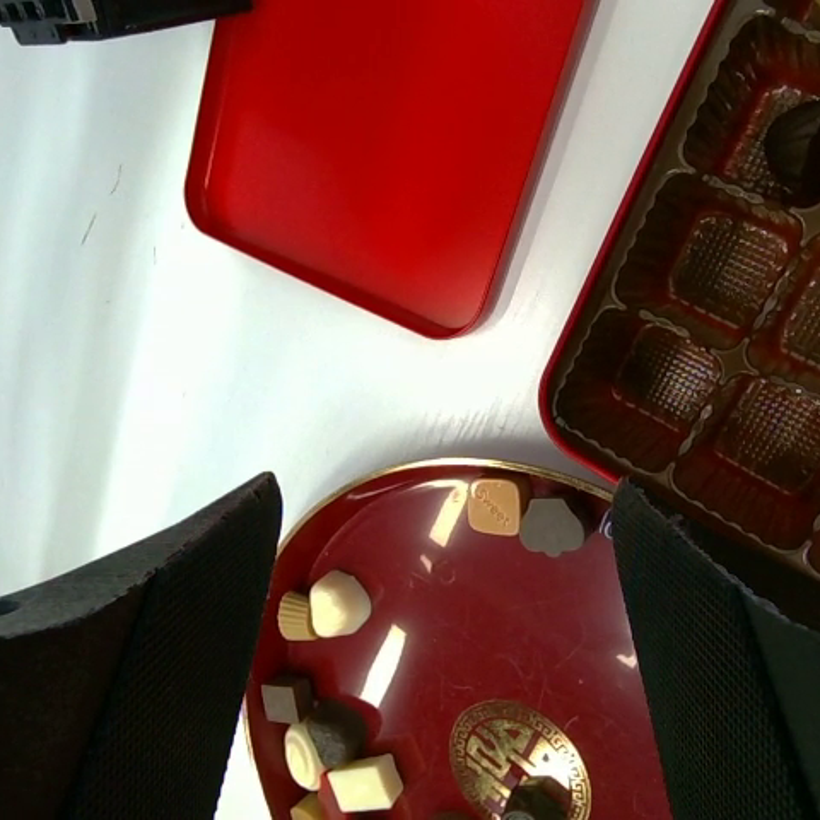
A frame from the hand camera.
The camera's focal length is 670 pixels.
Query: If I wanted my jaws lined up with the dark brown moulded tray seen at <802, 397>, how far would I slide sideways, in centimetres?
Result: 10.1 to the right
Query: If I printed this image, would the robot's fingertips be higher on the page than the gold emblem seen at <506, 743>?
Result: yes
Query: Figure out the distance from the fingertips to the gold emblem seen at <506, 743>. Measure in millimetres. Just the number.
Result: 204
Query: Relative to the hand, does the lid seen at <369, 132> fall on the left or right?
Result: left
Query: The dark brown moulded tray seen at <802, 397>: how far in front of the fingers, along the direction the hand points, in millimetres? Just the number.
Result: 43
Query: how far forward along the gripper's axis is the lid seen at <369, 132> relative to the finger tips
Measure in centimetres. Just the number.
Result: 20.3
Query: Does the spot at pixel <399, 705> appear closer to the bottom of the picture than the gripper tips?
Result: yes
